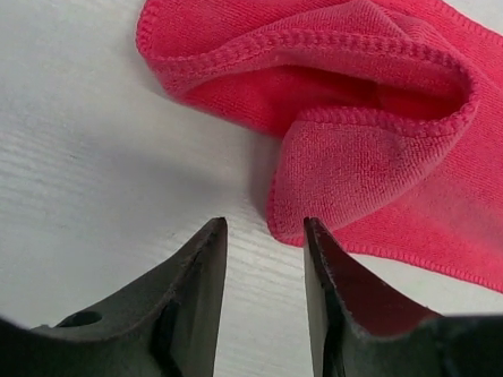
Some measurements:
the red towel at column 476, row 193 approach depth from the gripper tips: 4.4cm
the red towel at column 476, row 193 lateral offset from the jaws: 9.7cm right
